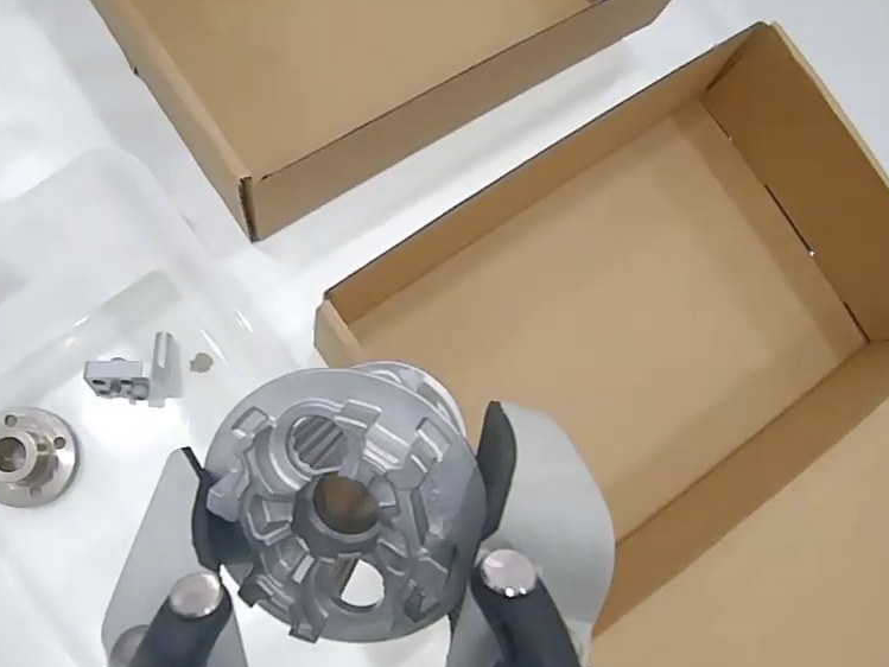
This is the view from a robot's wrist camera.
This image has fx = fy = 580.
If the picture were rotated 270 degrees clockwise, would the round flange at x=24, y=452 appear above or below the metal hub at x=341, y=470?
below
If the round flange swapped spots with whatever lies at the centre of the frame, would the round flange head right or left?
right
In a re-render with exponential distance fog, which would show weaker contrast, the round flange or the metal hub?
the round flange
